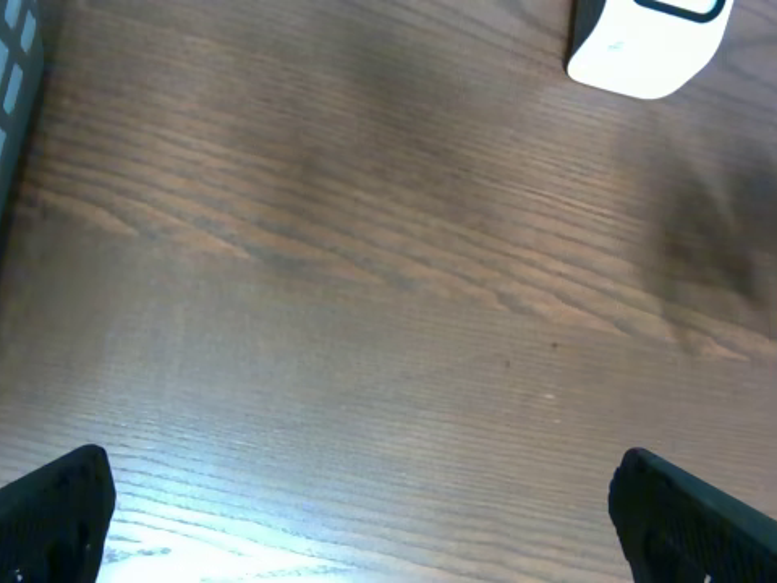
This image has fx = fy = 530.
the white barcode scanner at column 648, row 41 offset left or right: 7.8 in right
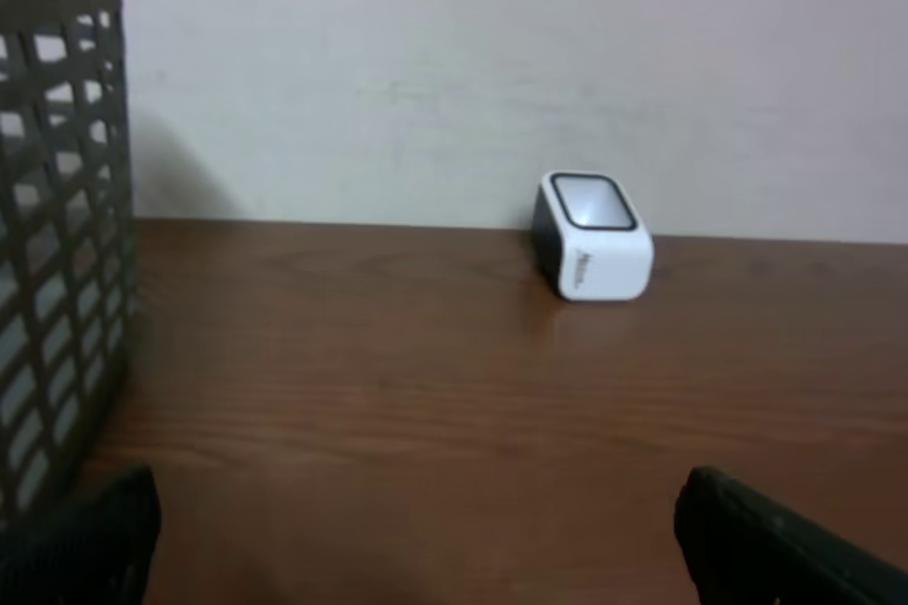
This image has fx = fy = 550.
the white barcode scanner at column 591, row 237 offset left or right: 6.2 in right
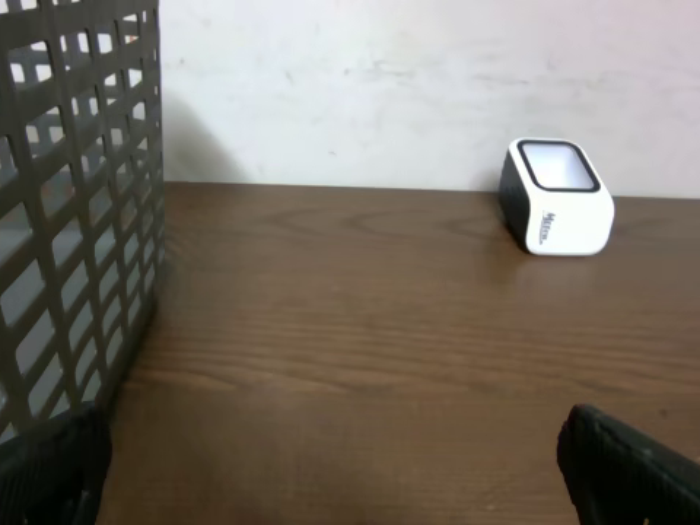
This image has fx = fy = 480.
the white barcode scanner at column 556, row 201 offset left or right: 8.7 in right
